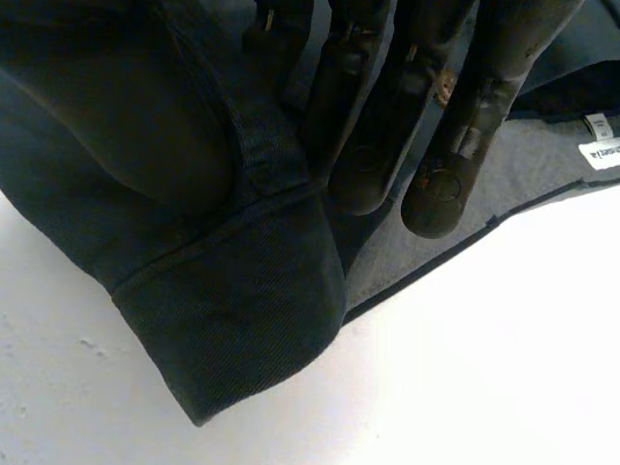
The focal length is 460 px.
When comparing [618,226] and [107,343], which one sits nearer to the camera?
[107,343]

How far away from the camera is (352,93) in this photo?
126 mm

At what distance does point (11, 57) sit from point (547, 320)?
21.1cm

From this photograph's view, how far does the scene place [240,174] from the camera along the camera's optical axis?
0.098m

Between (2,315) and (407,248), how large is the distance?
0.437ft

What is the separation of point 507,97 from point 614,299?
0.555 feet

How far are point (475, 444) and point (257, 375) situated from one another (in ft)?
0.326

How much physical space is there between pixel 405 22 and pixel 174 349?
0.097 meters

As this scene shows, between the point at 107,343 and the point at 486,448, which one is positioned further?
the point at 486,448

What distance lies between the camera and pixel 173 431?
0.119 meters

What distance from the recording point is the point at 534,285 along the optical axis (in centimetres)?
20.6

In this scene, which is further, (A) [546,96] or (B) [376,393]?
(A) [546,96]

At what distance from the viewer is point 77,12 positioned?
2.31 inches

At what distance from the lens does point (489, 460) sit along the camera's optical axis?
0.162m

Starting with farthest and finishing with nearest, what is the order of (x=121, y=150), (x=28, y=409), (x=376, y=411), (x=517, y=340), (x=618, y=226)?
(x=618, y=226)
(x=517, y=340)
(x=376, y=411)
(x=28, y=409)
(x=121, y=150)

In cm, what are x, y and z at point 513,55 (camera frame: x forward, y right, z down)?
(10.6, 4.7, -4.1)

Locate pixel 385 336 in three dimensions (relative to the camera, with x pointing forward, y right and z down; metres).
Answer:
(0.160, 0.026, 0.036)

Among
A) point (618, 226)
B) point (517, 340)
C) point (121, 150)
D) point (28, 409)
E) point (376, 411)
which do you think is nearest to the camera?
point (121, 150)

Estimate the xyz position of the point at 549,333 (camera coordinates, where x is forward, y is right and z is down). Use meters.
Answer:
(0.200, 0.103, 0.043)

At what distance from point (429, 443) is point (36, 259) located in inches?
5.25

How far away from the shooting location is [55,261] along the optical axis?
0.120 metres

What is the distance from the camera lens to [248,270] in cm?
10.1

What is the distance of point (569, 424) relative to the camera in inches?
7.34
